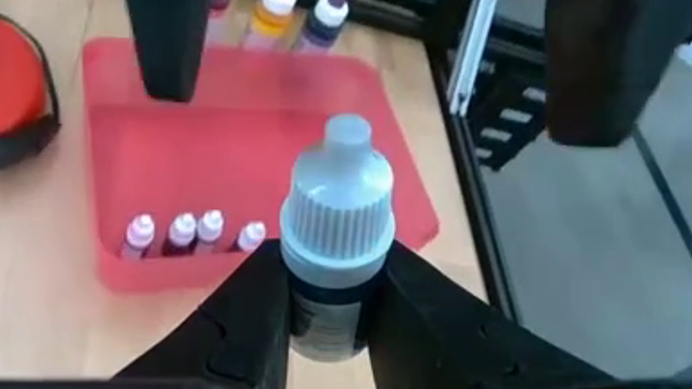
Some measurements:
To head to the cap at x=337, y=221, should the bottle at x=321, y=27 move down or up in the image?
down
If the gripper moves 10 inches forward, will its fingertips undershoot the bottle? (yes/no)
Yes.
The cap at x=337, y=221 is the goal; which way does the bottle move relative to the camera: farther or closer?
closer
